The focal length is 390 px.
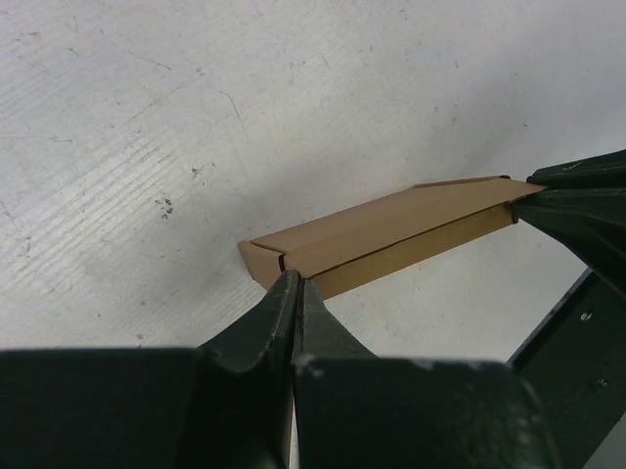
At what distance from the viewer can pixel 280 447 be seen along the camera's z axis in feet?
0.253

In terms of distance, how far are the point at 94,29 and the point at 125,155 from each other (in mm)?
66

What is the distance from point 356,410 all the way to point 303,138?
0.227m

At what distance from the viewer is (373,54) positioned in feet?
0.842

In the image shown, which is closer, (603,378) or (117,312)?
(117,312)

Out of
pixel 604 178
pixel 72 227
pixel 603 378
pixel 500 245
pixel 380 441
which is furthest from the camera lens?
pixel 603 378

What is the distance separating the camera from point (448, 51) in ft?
0.910

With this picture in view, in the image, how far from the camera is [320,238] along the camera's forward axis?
0.187 metres

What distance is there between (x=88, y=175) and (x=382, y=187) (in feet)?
0.590

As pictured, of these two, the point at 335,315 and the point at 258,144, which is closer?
the point at 258,144

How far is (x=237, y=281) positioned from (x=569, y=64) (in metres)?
0.327

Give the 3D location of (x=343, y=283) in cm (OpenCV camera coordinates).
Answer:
(1.4, 1.9, 16.6)

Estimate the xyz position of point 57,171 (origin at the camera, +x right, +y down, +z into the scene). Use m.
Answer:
(-0.132, -0.035, 0.198)

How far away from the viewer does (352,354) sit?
76 millimetres

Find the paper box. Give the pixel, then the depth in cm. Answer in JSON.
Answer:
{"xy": [391, 239], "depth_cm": 16.9}

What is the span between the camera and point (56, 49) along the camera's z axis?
19.4 centimetres

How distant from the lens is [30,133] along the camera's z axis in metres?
0.193

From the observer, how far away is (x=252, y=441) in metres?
0.060
